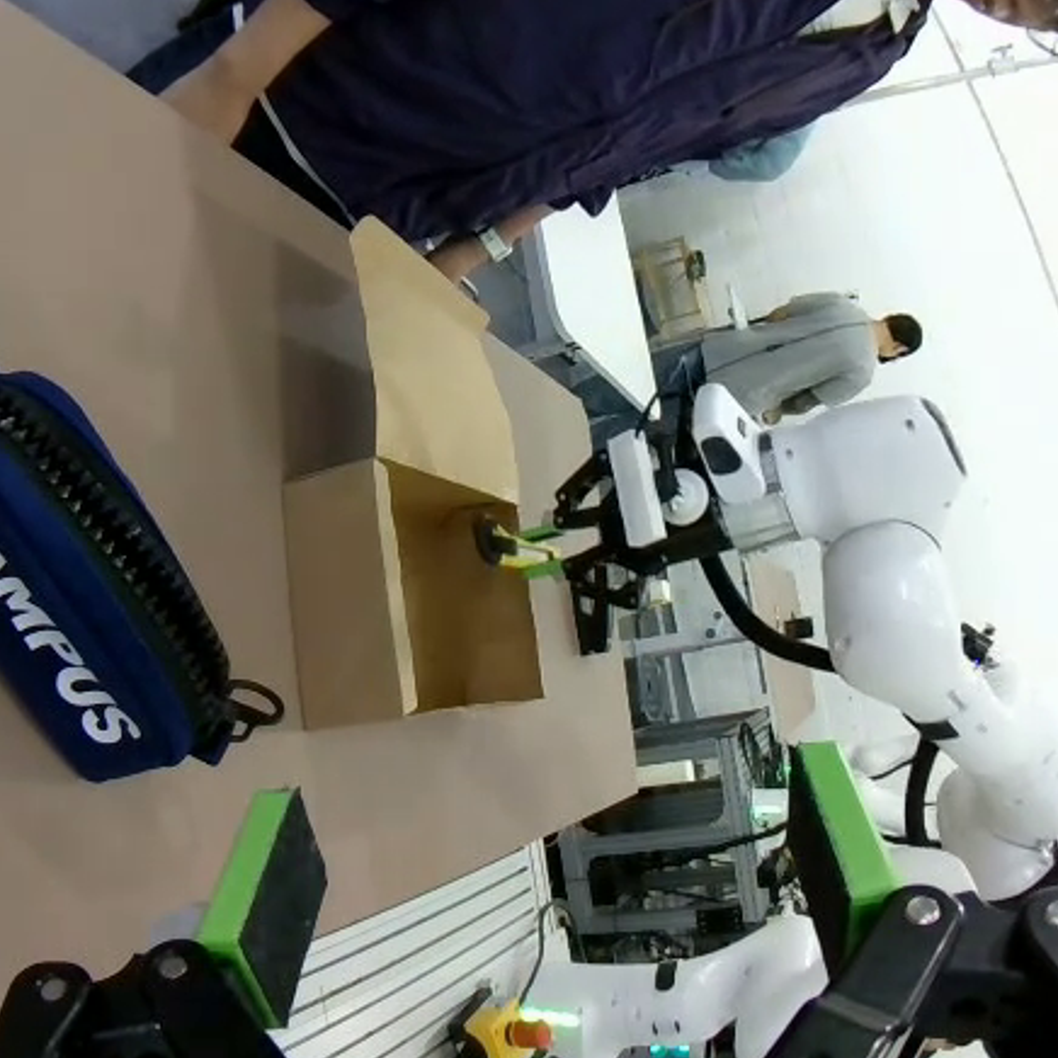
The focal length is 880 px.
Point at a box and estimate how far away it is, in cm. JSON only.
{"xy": [391, 556], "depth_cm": 59.3}
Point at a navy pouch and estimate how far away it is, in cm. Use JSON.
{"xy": [18, 510], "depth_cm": 31.5}
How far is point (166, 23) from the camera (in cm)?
179.2
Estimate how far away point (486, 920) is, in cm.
101.7
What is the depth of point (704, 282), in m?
4.604
